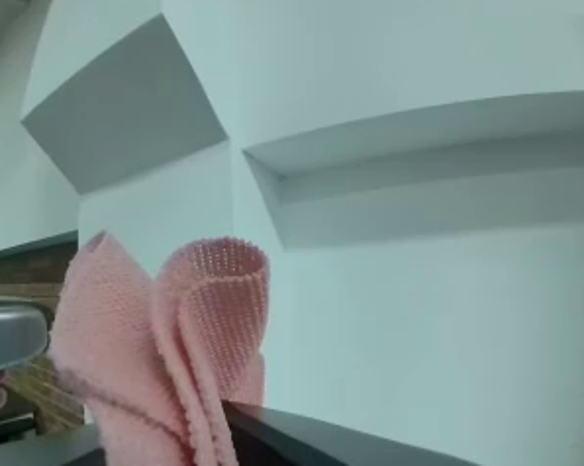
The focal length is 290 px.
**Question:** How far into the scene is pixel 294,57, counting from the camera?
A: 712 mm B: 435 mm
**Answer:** B

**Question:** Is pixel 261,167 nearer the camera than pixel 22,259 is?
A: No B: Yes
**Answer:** B

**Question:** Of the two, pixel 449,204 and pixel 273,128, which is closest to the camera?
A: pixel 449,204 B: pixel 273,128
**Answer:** B

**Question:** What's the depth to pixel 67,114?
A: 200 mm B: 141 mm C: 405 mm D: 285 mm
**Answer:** C

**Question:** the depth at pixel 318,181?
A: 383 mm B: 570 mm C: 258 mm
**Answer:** B

